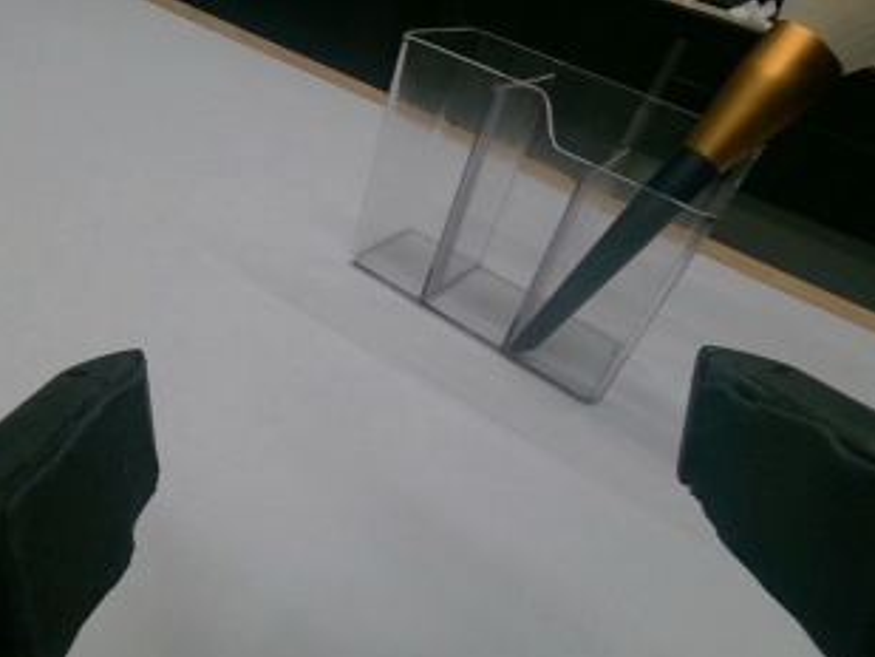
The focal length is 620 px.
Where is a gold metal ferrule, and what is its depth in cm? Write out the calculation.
Pixel: (788, 69)
Endpoints: (734, 71), (786, 123)
Size in the image = √((786 − 734)² + (123 − 71)²) = 74 px
Physical size ≈ 2.5 cm
Distance = focal length × physical size ÷ size in the image = 620 × 2.5 ÷ 74 = 20.9 cm
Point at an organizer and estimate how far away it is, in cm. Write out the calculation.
Pixel: (525, 145)
Endpoints: (389, 109), (674, 280)
Size in the image = √((674 − 389)² + (280 − 109)²) = 332 px
Physical size ≈ 12.2 cm
Distance = focal length × physical size ÷ size in the image = 620 × 12.2 ÷ 332 = 22.8 cm
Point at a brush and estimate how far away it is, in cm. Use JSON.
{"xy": [833, 32], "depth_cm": 19.3}
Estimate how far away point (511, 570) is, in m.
0.177
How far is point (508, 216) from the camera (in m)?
0.230
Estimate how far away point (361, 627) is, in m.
0.154
